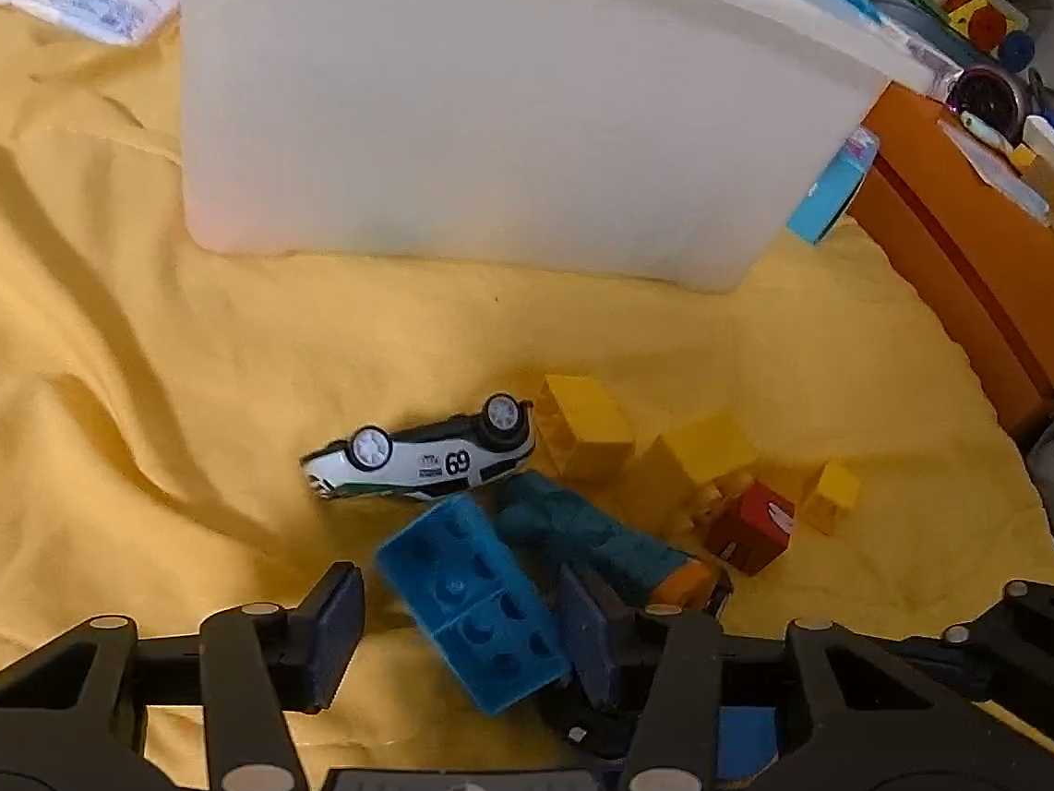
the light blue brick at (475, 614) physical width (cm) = 2.6
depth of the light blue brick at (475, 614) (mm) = 148
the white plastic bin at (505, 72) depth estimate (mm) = 184
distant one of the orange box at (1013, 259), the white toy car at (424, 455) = orange box
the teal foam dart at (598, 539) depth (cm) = 16.7
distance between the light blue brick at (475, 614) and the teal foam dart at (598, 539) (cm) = 3.8
